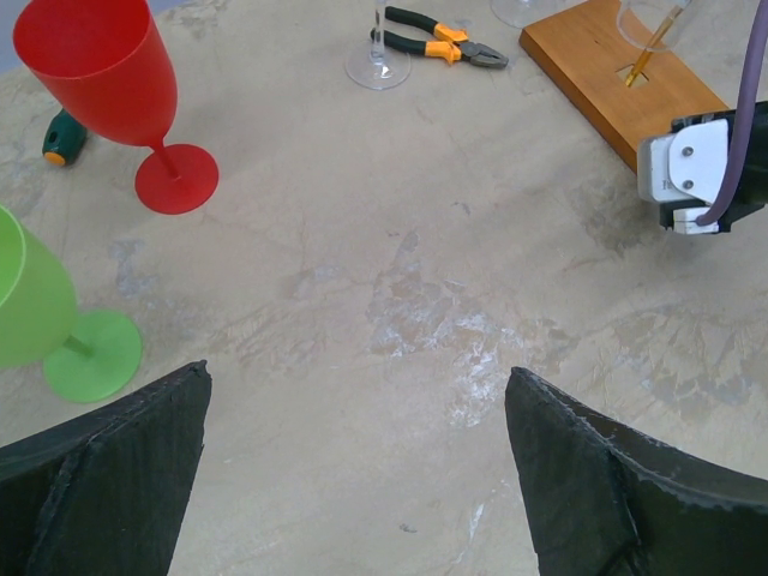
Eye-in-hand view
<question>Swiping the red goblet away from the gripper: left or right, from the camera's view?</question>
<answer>Left.</answer>
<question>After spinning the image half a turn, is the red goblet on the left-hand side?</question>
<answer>No.</answer>
